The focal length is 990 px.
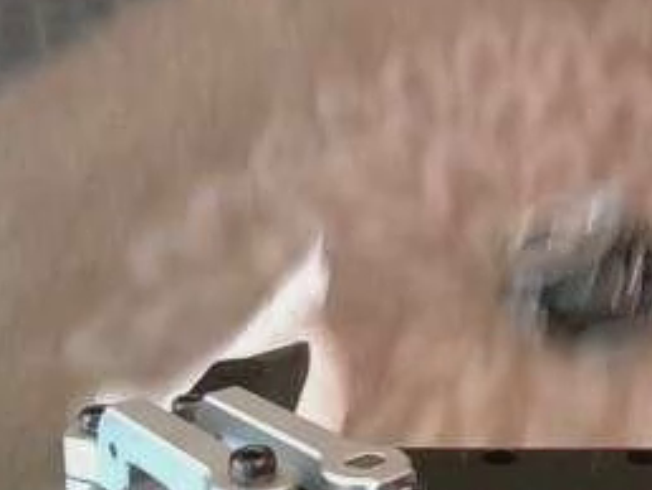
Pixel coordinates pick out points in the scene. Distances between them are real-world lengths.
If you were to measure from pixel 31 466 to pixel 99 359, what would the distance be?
0.184 feet

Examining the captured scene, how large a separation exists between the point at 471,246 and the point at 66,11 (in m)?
0.453

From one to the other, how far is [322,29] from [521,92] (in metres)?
0.168

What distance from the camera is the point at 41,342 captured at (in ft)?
1.735

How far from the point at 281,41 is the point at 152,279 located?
0.200 meters

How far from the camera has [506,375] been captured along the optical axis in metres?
0.408

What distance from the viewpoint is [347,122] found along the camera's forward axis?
0.566m

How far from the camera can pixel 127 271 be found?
1.781 feet

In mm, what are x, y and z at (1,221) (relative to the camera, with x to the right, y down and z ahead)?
(-185, -16, 616)

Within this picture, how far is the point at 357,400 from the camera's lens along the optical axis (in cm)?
42.8

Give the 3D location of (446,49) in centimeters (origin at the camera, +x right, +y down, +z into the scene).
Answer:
(7.1, -11.7, 58.1)

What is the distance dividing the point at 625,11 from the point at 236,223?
0.250m

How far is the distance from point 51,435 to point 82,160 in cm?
20.6

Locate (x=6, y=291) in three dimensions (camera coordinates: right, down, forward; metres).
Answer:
(-0.167, 0.023, 0.567)

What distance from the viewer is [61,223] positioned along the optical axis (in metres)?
0.592

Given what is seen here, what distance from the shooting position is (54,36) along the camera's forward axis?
2.506ft

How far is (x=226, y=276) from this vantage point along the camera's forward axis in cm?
51.2

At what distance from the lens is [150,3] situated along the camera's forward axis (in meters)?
0.750
